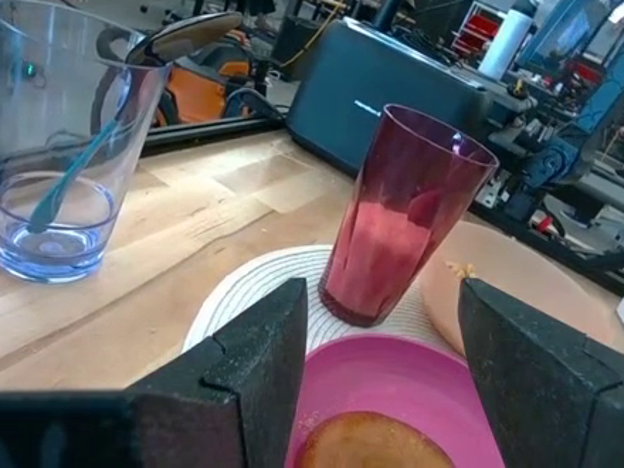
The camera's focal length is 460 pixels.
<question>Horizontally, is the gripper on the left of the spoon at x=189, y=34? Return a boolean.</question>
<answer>False</answer>
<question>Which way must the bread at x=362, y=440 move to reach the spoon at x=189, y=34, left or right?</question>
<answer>Left.</answer>
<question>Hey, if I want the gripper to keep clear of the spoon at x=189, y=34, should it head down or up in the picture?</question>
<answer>Down.</answer>
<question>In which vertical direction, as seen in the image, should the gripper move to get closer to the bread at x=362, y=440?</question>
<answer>Down.</answer>
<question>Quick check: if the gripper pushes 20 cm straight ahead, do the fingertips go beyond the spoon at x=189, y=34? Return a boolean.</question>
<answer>True</answer>
